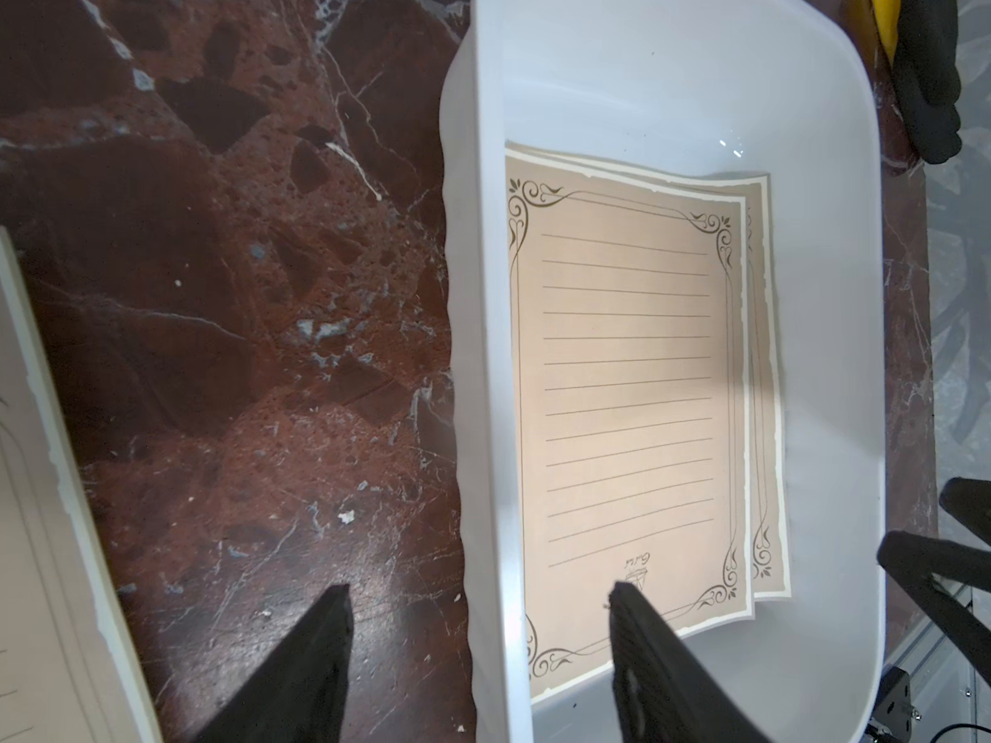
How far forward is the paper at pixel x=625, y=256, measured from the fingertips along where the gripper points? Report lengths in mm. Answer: Approximately 171 millimetres.
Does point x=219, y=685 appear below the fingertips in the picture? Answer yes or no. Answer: Yes.
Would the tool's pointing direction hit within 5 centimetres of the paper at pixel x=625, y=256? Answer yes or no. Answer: No.
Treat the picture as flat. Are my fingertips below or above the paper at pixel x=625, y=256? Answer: Below.
